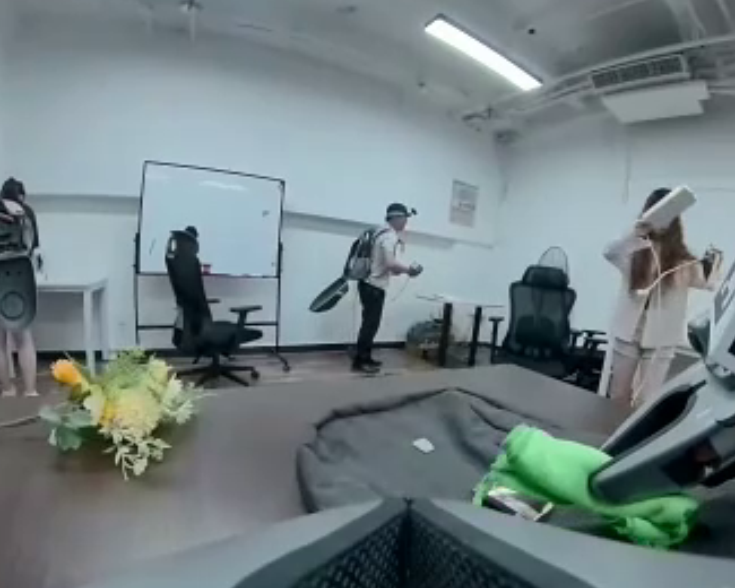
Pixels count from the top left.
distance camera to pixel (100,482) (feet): 0.9
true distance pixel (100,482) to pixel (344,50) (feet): 11.8
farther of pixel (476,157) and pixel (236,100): pixel (476,157)
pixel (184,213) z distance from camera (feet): 8.6
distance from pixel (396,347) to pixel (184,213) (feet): 8.8
